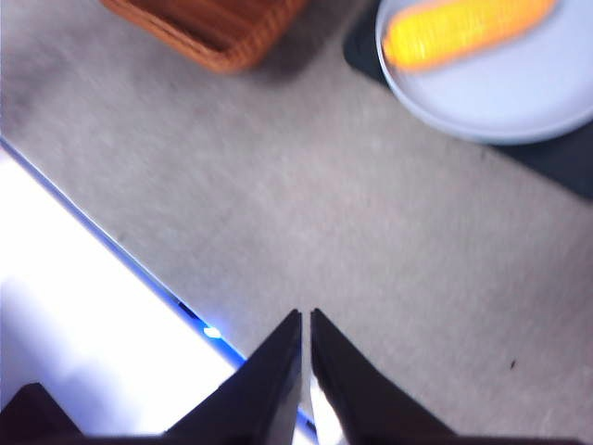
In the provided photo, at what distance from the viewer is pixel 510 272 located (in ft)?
1.055

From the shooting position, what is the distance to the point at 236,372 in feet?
0.278

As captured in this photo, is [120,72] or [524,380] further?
[120,72]

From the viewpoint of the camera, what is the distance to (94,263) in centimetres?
39.7

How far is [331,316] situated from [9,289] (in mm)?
316

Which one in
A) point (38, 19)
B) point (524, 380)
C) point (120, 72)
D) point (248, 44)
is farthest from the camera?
point (38, 19)

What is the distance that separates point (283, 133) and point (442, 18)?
16.1 centimetres

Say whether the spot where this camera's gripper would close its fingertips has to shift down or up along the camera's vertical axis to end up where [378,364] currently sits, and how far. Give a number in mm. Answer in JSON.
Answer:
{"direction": "down", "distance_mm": 82}

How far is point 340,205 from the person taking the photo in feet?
1.187

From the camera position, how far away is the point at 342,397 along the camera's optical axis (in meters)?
0.075

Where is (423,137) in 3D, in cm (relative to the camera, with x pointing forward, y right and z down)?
(36.0, 10.3, -7.2)

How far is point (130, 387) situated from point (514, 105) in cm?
39.9

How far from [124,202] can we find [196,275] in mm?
108

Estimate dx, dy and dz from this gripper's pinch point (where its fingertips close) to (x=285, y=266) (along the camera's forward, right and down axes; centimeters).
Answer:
(23.6, -1.7, 0.9)

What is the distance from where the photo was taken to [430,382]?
31.6 centimetres

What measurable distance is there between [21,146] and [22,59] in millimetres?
109

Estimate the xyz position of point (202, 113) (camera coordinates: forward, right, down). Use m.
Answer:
(0.412, -0.100, -0.106)

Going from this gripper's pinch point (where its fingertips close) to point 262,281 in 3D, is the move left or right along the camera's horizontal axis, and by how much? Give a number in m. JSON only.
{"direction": "left", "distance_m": 0.037}

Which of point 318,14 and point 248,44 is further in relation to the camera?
point 318,14

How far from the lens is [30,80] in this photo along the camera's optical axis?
1.531 ft

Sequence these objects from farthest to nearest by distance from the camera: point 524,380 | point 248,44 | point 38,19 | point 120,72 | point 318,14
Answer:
point 38,19, point 120,72, point 318,14, point 248,44, point 524,380

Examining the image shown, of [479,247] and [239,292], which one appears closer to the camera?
[479,247]

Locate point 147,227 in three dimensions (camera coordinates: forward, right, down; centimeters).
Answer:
(39.6, -14.7, 0.6)

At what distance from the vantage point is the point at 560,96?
332 millimetres

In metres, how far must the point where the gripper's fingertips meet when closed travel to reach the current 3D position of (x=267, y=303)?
0.238

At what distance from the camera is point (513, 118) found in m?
0.338

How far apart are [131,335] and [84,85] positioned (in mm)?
270
